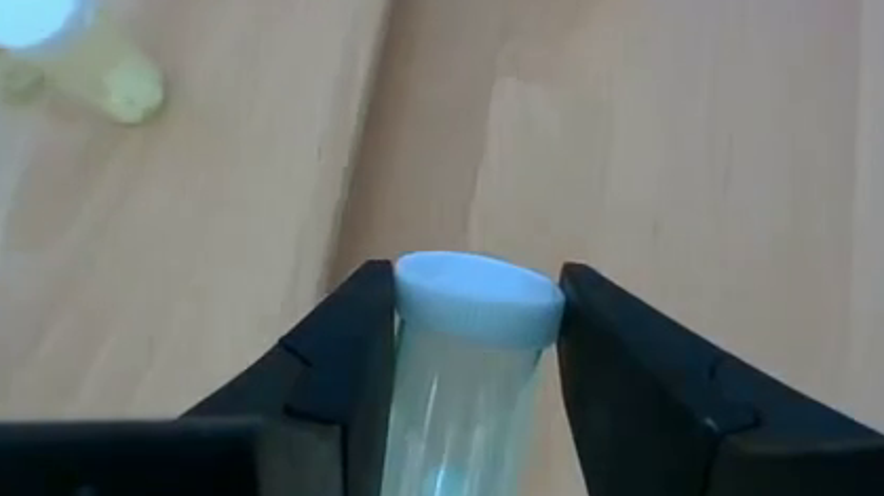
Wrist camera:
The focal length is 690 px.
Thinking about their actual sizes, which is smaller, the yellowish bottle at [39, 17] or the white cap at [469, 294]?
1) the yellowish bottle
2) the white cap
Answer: 2)
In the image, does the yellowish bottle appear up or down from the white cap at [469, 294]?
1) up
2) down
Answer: 1)
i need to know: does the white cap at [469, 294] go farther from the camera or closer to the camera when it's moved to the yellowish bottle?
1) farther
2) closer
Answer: 1)
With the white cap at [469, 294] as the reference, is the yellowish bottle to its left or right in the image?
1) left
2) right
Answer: 1)
